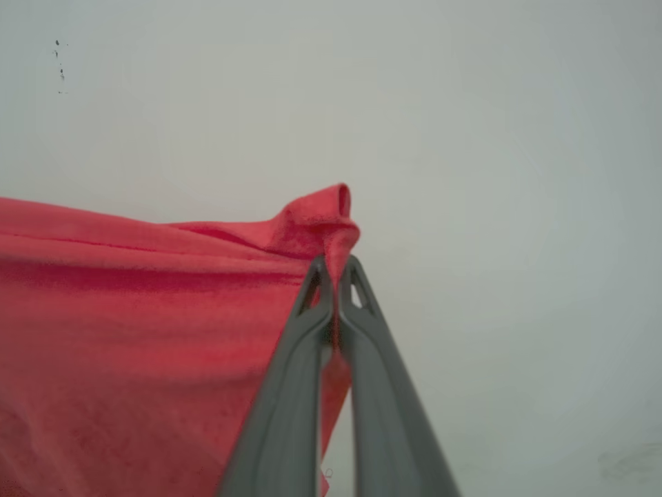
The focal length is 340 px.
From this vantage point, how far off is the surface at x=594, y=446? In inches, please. 16.2 in
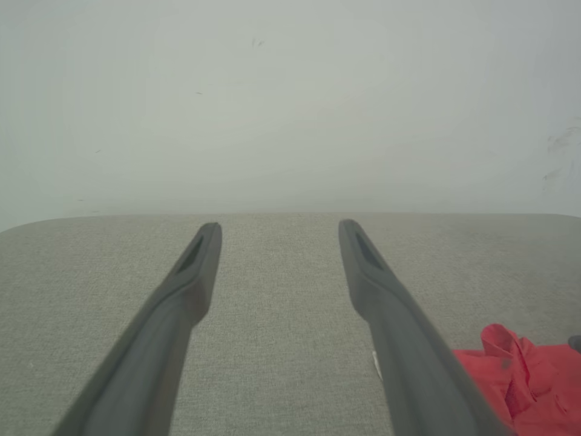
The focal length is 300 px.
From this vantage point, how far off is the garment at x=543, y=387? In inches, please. 7.9 in
